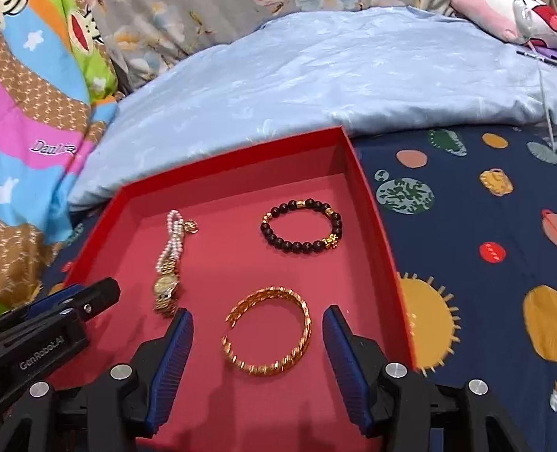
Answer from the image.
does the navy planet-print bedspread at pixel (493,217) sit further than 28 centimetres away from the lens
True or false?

False.

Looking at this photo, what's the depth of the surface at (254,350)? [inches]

7 inches.

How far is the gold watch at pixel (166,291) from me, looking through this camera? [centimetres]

21 centimetres.

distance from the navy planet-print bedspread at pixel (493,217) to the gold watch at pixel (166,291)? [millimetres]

264 millimetres.

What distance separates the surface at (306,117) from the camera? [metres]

0.31 metres.

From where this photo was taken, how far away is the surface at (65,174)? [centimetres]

40 centimetres.

